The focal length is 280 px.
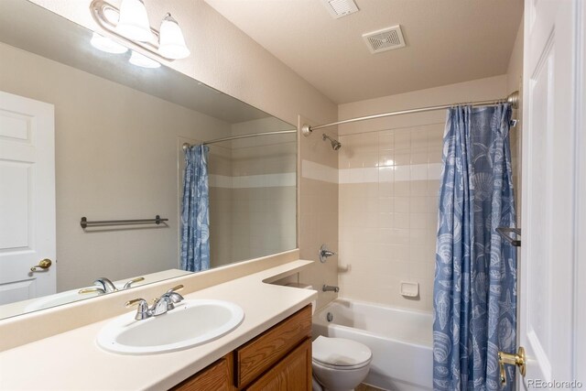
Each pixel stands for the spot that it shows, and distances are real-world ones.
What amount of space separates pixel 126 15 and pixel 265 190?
1265 millimetres

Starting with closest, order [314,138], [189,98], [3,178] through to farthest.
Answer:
[3,178] → [189,98] → [314,138]

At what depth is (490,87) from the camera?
2.40 m

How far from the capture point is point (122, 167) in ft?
3.81

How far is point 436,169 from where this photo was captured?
101 inches

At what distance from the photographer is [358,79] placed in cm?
241

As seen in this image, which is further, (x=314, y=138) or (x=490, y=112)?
(x=314, y=138)

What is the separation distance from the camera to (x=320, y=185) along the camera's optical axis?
2633mm

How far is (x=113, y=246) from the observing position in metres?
1.13

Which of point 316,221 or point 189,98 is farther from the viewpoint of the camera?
point 316,221

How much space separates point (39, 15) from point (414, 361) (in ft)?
8.67

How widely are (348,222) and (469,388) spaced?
1.59 meters

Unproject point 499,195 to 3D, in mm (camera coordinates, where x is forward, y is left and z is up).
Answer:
(1811, -1322, 0)

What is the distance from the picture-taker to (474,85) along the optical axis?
8.05 feet

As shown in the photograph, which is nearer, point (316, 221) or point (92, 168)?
point (92, 168)

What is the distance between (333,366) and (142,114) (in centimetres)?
175

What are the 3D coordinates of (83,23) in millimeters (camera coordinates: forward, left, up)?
(1019, 754, 620)

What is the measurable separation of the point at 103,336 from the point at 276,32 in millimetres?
1771

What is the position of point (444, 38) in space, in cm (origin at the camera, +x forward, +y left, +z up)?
(183, -98, 101)

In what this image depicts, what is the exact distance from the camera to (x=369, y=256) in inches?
112

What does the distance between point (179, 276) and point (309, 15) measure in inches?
61.1

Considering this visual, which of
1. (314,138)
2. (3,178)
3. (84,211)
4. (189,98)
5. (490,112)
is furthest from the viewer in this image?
(314,138)

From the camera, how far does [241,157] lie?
1.85 m
